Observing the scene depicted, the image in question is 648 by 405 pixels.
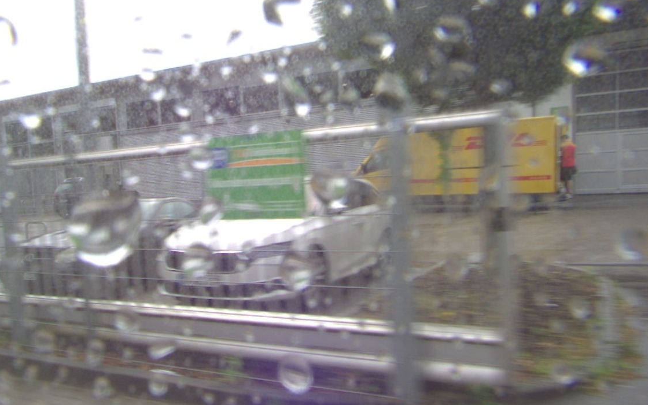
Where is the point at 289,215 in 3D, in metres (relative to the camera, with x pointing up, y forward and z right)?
(-0.08, 3.39, -0.21)

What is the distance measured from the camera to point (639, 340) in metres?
4.79

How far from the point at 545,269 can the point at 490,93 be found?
2.84 metres

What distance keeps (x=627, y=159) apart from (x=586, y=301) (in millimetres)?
17895

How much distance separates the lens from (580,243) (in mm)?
11105

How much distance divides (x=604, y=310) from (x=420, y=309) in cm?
271

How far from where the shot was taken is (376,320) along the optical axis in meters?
4.87

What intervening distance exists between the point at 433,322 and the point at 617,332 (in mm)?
1352

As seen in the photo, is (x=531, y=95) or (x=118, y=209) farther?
(x=531, y=95)

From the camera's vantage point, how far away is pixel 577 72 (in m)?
6.33

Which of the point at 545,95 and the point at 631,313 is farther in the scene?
the point at 545,95

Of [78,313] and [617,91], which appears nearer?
[78,313]

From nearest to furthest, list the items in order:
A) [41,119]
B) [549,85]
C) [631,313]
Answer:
[631,313] → [549,85] → [41,119]

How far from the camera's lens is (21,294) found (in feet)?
14.6

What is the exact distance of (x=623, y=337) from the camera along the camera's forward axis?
4614 millimetres

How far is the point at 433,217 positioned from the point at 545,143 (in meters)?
14.8

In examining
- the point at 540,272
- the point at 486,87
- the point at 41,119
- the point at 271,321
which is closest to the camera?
the point at 271,321

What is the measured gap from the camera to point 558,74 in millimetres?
6260

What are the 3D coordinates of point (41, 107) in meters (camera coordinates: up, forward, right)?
(5.48, 32.49, -16.97)

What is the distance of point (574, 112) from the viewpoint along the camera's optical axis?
2188 centimetres

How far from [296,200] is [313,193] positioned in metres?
0.13

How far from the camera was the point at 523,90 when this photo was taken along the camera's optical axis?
6.29 meters

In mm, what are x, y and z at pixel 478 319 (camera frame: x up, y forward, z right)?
(-966, 5025, 1294)
